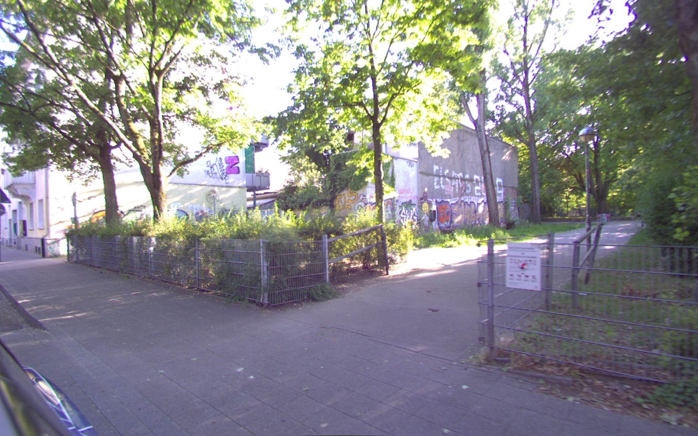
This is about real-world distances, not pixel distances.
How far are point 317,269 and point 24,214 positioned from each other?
26.9m

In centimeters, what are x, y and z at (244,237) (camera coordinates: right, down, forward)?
(-189, 38, 693)

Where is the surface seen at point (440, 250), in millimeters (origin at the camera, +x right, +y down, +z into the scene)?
(3984, 1342, 14916)

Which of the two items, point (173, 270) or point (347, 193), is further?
point (347, 193)

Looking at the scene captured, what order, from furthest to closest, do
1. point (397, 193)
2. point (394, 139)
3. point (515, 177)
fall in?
point (515, 177) > point (394, 139) > point (397, 193)

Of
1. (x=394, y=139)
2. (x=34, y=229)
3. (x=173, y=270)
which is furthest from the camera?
(x=34, y=229)

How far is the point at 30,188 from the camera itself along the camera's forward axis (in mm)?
20791

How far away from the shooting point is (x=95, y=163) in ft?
53.9

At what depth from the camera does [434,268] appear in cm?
1020

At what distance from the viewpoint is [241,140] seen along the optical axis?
13.1 meters

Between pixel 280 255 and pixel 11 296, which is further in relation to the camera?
pixel 11 296

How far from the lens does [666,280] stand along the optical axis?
7.18 metres

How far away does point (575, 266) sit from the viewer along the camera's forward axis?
3.07m

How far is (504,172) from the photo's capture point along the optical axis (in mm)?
33735

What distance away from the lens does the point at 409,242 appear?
37.1ft

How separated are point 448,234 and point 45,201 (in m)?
19.9

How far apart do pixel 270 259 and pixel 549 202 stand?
5285 centimetres

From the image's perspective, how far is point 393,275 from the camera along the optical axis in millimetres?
9113

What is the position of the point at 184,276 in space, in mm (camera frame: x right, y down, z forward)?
(-3499, 1281, 7976)

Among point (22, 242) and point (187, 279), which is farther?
point (22, 242)

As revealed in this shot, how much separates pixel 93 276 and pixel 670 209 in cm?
1540

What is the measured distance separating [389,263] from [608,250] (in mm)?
8850

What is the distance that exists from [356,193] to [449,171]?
391 inches
